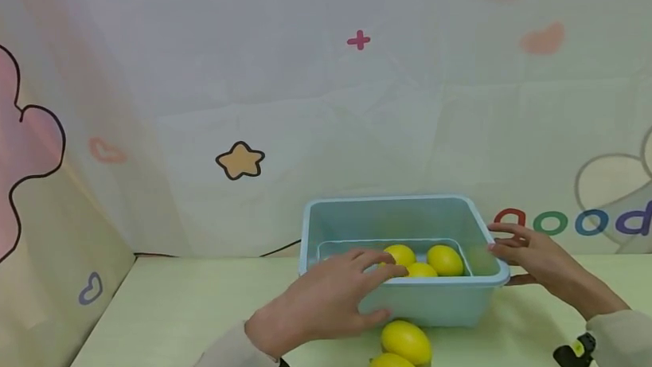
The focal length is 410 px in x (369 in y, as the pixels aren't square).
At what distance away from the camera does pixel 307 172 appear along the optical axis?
74.1cm

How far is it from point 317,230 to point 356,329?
1.140 feet

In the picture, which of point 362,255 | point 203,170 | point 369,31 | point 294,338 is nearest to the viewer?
point 294,338

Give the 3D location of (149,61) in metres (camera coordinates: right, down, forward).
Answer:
(-0.284, -0.218, 0.619)

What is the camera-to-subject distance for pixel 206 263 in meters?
0.830

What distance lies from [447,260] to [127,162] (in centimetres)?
60.5

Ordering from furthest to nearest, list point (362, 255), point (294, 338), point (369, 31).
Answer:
point (369, 31), point (362, 255), point (294, 338)

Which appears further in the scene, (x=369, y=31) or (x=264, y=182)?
(x=264, y=182)

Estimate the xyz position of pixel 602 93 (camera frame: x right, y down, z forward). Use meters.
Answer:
(0.425, -0.156, 0.657)

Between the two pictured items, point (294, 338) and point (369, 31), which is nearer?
point (294, 338)

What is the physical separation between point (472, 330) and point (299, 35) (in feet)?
1.887

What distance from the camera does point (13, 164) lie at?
56.4cm

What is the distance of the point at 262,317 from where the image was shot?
16.69 inches

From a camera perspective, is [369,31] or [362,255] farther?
[369,31]

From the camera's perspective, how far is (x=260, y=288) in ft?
2.539

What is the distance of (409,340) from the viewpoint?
0.614 m

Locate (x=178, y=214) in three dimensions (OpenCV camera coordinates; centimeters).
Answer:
(-28.7, 6.7, 77.6)

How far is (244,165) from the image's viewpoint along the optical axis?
727 millimetres

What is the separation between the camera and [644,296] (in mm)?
1150

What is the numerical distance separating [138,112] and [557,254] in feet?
2.167

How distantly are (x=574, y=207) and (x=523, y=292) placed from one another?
0.188 metres

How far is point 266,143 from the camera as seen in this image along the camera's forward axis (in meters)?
0.710

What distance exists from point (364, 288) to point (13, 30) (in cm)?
65.4
